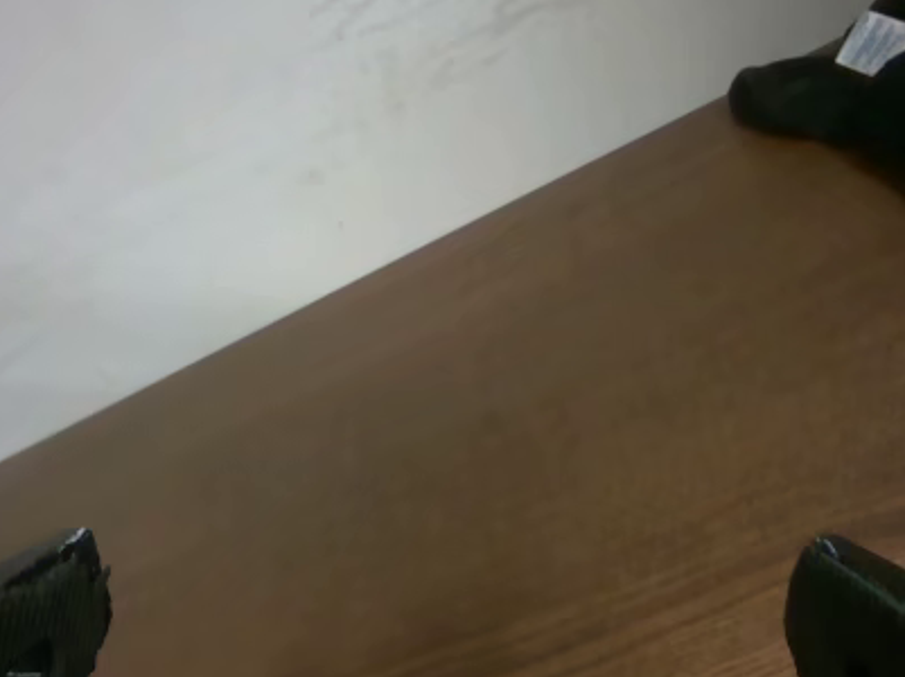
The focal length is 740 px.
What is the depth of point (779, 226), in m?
0.421
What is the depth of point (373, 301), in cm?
59.7
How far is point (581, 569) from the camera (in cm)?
29.6
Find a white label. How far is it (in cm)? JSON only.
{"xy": [883, 34], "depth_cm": 44.3}
